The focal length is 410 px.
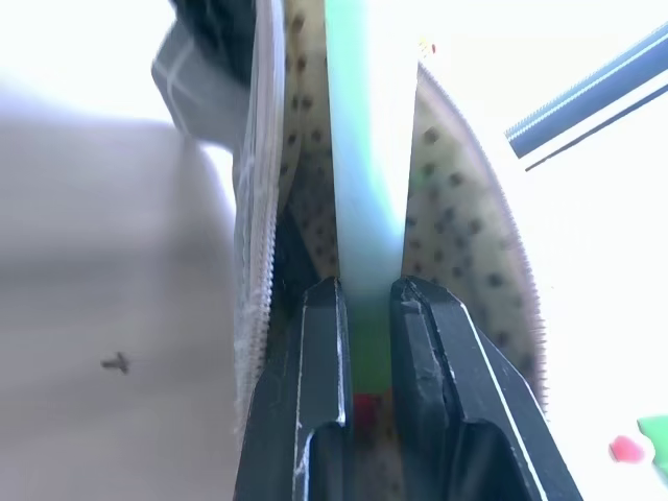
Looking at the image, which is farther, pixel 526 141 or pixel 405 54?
pixel 526 141

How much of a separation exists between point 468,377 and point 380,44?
5.9cm

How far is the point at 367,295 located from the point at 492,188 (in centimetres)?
3.6

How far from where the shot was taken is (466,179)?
9.3cm

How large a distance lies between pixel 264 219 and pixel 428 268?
0.04m

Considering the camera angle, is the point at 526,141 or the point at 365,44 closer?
the point at 365,44

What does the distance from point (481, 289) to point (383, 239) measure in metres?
0.03

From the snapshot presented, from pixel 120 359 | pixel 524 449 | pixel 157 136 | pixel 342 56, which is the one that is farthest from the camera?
pixel 157 136

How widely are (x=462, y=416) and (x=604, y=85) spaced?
0.68 meters

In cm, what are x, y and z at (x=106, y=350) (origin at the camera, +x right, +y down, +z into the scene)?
(-7.4, 3.3, 13.7)

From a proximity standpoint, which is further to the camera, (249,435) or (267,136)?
(267,136)

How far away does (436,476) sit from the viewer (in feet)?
0.20

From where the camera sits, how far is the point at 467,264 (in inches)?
3.74

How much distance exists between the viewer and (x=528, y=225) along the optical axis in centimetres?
8.5

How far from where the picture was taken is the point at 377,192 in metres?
0.09

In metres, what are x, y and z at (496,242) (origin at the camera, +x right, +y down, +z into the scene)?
(0.036, -0.002, 0.088)

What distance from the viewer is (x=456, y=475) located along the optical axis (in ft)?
0.20

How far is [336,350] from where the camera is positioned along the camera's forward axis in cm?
6.6

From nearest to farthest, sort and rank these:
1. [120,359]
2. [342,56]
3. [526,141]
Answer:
[342,56]
[120,359]
[526,141]

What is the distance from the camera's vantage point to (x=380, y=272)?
91mm

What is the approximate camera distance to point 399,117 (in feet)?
0.26

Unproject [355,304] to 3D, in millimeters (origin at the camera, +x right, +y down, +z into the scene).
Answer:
(6, 12, 92)

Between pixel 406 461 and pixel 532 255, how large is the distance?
0.154 ft
